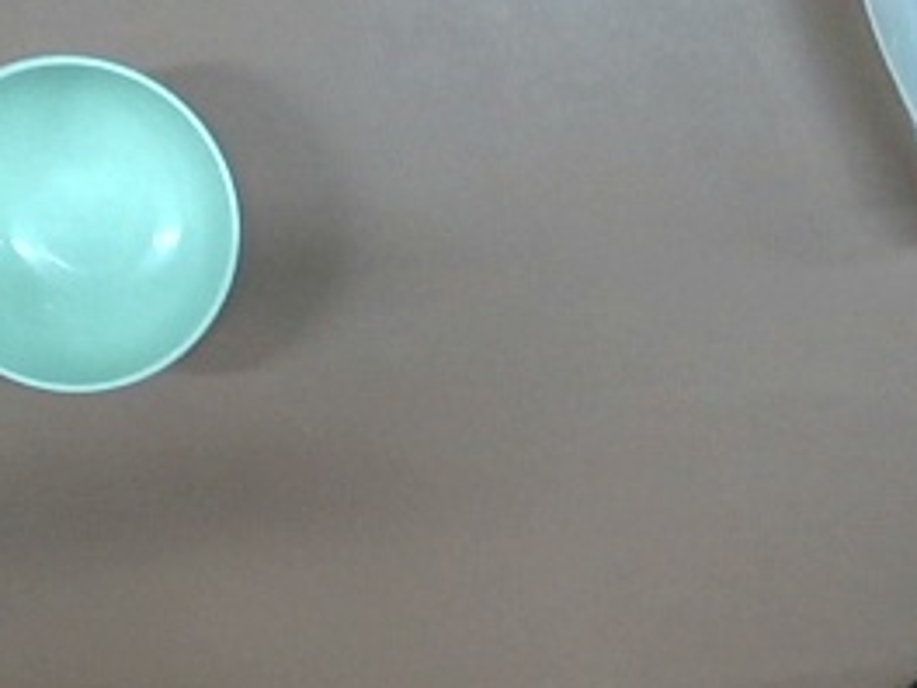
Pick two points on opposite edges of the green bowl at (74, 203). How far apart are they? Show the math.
Actual span ≈ 13.9 cm
Edge pixels: (71, 57), (71, 390)
Span in the image = 390 − 57 = 333 px
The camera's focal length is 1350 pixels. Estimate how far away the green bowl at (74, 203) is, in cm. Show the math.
Depth = focal length × actual span / span in the image = 1350 × 13.9 / 333 = 56.4 cm
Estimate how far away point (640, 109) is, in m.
0.582
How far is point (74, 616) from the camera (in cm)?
62.6
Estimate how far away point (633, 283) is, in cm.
59.6
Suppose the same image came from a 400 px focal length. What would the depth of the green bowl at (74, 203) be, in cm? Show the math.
Depth = focal length × actual span / span in the image = 400 × 13.9 / 333 = 16.7 cm
